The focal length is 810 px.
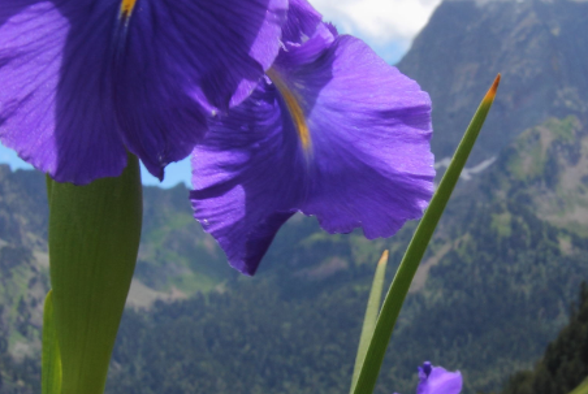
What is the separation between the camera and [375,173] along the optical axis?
1.36 meters

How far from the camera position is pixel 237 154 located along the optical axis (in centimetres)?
147

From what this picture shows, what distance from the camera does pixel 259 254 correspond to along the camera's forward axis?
57.3 inches

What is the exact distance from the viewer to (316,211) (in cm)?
141

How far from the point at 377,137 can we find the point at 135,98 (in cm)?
45

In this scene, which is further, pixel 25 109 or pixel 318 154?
pixel 318 154

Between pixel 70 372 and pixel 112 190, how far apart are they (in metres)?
0.30

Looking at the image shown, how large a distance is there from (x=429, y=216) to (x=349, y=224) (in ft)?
0.63

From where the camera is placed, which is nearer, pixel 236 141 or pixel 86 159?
pixel 86 159

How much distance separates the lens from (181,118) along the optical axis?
1082 millimetres

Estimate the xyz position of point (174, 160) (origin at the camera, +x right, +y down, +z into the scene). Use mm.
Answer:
(-153, -48, 1070)

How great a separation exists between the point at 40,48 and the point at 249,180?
1.63 ft

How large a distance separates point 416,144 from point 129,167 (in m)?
0.47

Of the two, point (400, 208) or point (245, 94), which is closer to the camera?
point (245, 94)

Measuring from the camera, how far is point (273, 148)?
1.45m

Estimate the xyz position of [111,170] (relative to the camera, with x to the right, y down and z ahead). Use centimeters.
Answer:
(-24, -3, 107)

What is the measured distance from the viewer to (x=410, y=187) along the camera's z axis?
1.33 m

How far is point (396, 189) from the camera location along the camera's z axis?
1.35 meters

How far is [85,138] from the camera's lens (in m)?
1.07

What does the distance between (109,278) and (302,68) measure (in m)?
0.46

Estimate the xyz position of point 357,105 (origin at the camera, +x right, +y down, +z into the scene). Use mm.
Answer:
(108, -155, 1369)
